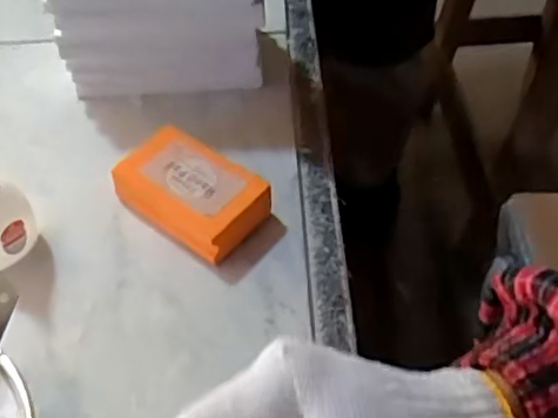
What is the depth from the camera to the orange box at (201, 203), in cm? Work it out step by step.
Opposite edges: (129, 152), (254, 233)
Actual size across the line of sight: about 9.9 cm
Apparent size = sqrt((254 - 129)^2 + (233 - 152)^2) = 149 px
Focal length: about 710 px
Depth = focal length * actual size / apparent size = 710 * 9.9 / 149 = 47.2 cm
